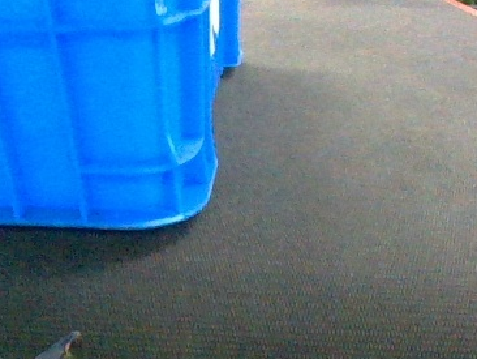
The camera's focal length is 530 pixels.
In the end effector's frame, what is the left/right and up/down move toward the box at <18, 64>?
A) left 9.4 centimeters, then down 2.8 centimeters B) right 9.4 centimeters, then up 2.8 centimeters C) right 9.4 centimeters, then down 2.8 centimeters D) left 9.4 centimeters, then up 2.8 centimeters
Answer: D)
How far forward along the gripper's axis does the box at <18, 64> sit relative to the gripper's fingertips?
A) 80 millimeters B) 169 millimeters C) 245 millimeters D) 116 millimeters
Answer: D)
